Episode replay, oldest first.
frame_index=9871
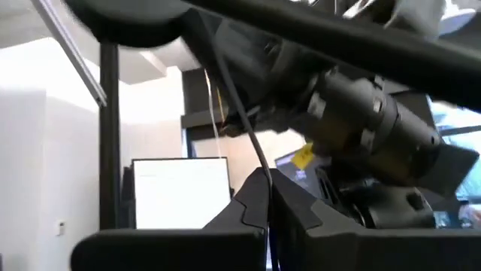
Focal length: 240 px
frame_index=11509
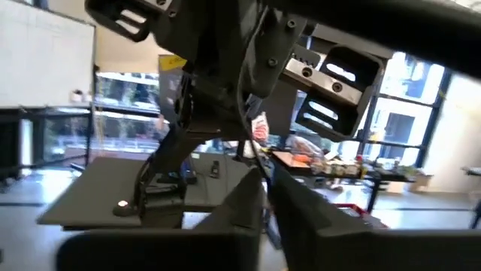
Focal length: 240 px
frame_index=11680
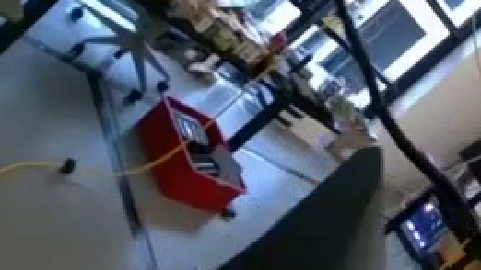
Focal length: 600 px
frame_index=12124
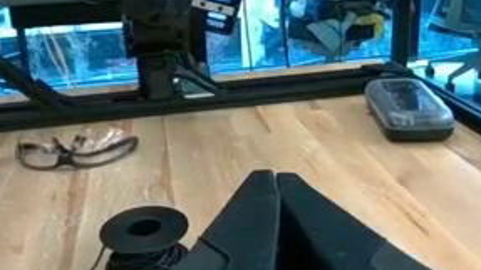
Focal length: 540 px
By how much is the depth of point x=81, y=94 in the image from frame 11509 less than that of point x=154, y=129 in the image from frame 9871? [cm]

56

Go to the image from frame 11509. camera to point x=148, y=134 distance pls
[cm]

319

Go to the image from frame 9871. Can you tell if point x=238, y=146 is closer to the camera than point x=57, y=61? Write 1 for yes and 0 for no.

0

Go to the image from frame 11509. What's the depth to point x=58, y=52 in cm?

230

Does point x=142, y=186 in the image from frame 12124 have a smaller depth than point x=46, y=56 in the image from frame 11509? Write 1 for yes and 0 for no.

1

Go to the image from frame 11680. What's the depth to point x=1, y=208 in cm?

229

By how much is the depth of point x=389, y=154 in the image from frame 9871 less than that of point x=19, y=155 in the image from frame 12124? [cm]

47

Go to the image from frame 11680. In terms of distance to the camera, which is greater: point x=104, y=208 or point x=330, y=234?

point x=104, y=208

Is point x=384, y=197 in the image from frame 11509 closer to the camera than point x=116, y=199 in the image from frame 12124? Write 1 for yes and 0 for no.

0

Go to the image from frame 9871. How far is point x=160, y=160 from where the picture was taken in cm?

265

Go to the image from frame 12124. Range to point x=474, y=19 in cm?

321

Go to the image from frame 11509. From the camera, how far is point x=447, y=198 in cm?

450

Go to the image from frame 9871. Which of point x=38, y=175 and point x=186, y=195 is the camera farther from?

point x=186, y=195

